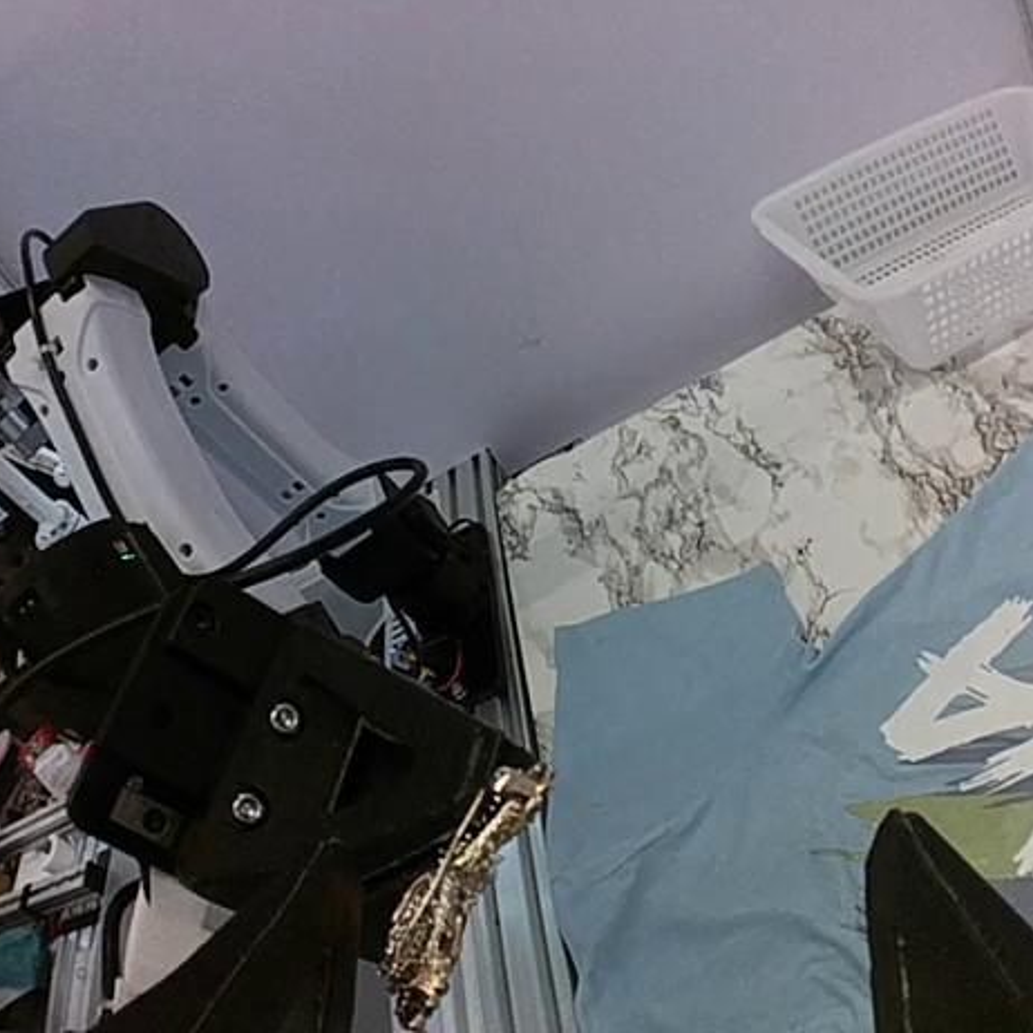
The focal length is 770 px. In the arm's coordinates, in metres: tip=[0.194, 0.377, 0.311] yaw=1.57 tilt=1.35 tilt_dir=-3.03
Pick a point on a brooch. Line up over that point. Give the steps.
Brooch: pixel (457, 877)
Where the gripper would land: below the image
Offset right in the image: about -0.020 m
Offset up in the image: about 0.002 m
Image right, in the arm's axes = (cos(yaw), sin(yaw)) = (cos(1.57), sin(1.57)) = (0.001, 1.000)
Image up, in the arm's axes = (-sin(yaw), cos(yaw)) = (-1.000, 0.001)
Move = offset right * image right + offset up * image up = -0.020 * (0.001, 1.000) + 0.002 * (-1.000, 0.001) = (-0.002, -0.020) m
New position = tip + move = (0.194, 0.377) + (-0.002, -0.020) = (0.192, 0.357) m
Length of the move = sqrt((-0.002)^2 + (-0.020)^2) = 0.02010 m
Lined up before the move (within 0.02 m)? 0.02010 >= 0.02, so no
